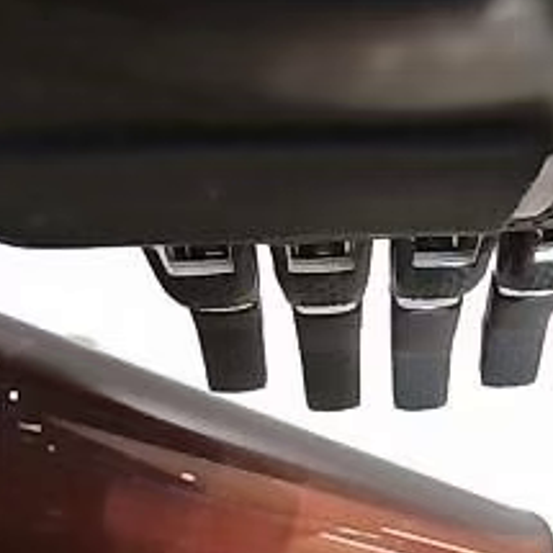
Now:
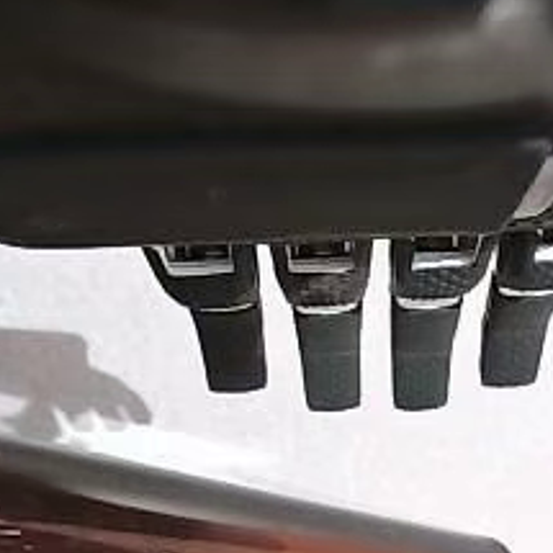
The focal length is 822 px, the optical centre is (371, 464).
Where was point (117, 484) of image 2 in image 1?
[118, 381]
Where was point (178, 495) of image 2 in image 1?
[189, 405]
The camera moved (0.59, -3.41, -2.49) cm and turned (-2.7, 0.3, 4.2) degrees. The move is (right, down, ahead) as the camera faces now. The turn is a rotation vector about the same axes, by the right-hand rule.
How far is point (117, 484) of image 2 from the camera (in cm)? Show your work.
In image 1: (118, 381)
Lens distortion: small
Without the rotation = (118, 381) rotated by (2.7, -0.3, -4.2) degrees = (105, 361)
Disparity in y = 361 - 484 = -123 px
Pixels from centre = 361 - 464 = -103 px
Depth = (focal length * move down - pixels from centre * move ahead) / disparity = (822 * (-3.41) - (-103) * (-2.49)) / (-123) = (-2803.02 - 256.47) / (-123) = -3059.49 / (-123) = 24.9 cm
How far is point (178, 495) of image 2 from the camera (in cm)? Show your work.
In image 1: (189, 405)
Lens distortion: small
Without the rotation = (189, 405) rotated by (2.7, -0.3, -4.2) degrees = (178, 380)
Disparity in y = 380 - 495 = -115 px
Pixels from centre = 380 - 464 = -84 px
Depth = (focal length * move down - pixels from centre * move ahead) / disparity = (822 * (-3.41) - (-84) * (-2.49)) / (-115) = (-2803.02 - 209.16) / (-115) = -3012.18 / (-115) = 26.2 cm
